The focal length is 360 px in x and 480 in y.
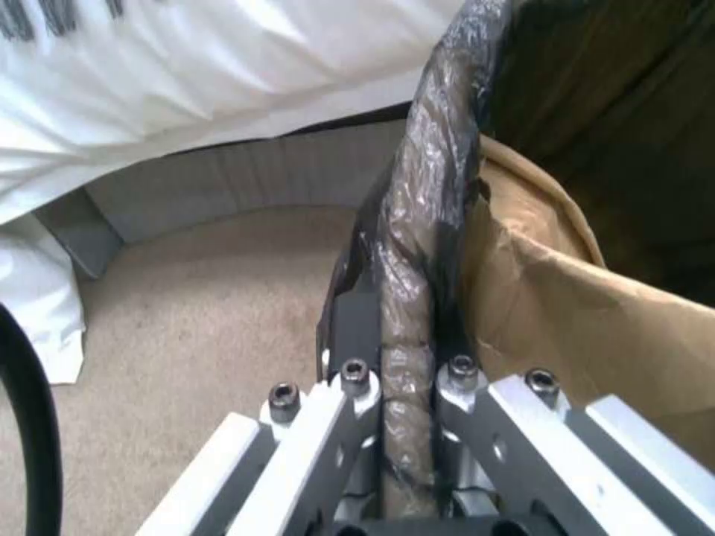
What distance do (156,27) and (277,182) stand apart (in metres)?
0.340

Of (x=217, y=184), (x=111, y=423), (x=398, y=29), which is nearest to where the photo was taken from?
(x=398, y=29)

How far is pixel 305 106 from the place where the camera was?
0.530 meters

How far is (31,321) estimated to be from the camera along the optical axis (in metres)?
0.671

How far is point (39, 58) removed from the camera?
1.650 feet

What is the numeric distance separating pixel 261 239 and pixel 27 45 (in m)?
0.426

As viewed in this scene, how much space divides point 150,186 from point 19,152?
0.221m

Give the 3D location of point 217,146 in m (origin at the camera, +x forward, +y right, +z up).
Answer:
(0.708, -0.271, 0.180)

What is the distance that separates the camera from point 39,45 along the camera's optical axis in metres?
0.493

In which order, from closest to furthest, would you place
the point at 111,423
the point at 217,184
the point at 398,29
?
1. the point at 398,29
2. the point at 111,423
3. the point at 217,184

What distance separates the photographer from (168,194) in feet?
2.550

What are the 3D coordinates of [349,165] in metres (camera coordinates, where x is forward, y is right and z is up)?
(0.723, -0.016, 0.154)

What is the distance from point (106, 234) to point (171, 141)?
33.1 centimetres

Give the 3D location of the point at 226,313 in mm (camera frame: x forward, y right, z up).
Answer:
(712, -255, -64)

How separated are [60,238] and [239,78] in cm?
49.1

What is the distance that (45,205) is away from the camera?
2.215 feet

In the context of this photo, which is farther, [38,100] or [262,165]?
[262,165]

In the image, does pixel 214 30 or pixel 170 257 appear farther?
pixel 170 257

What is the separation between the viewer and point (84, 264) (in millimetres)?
755

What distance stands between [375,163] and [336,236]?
145 mm

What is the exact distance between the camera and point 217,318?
2.326 feet

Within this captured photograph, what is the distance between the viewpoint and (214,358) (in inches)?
26.14

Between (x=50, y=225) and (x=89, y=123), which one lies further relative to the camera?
(x=50, y=225)
